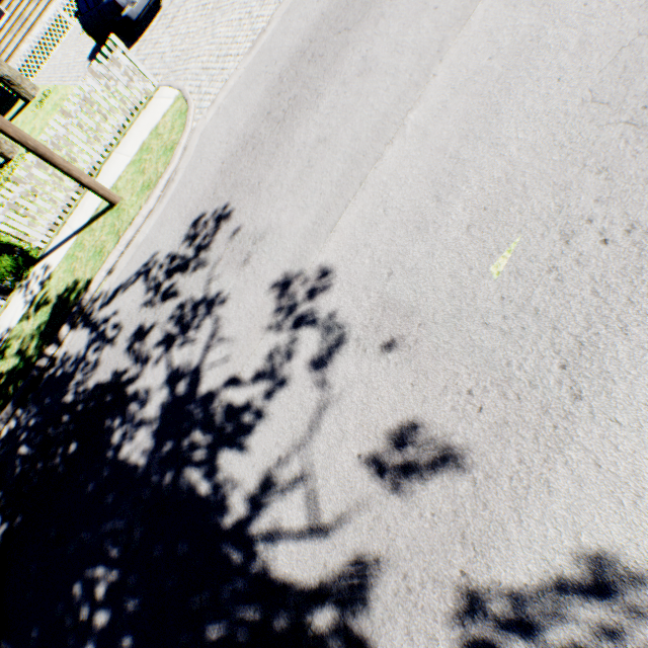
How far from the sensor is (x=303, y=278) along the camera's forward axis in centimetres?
409

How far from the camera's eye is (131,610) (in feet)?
11.7

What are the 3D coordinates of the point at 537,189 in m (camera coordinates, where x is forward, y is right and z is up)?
(3.12, 2.06, 1.29)

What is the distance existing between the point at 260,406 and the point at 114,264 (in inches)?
193

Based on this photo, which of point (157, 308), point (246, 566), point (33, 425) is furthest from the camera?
point (33, 425)

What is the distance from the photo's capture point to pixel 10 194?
754cm

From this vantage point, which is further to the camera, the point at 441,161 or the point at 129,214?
the point at 129,214

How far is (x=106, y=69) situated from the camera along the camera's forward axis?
309 inches

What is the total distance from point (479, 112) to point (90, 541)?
714 centimetres

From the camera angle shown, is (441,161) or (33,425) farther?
(33,425)

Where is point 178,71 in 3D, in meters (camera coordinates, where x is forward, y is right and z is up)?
(8.41, -3.77, 6.56)

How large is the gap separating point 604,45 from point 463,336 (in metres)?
3.39

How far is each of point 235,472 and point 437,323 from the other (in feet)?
8.80

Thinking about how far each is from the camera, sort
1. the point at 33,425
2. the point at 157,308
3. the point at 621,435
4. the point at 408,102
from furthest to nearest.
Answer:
the point at 33,425
the point at 157,308
the point at 408,102
the point at 621,435

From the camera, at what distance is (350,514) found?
9.48 ft

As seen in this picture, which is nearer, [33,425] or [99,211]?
[33,425]

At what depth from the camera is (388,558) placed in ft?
8.70

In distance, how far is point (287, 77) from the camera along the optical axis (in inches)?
232

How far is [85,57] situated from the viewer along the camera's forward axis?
46.5 feet

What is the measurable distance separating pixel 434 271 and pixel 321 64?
463 centimetres

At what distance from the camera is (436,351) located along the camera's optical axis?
304 centimetres

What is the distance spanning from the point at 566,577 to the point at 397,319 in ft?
7.42

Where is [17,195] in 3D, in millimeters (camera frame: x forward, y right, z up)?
(7652, -7234, 3025)
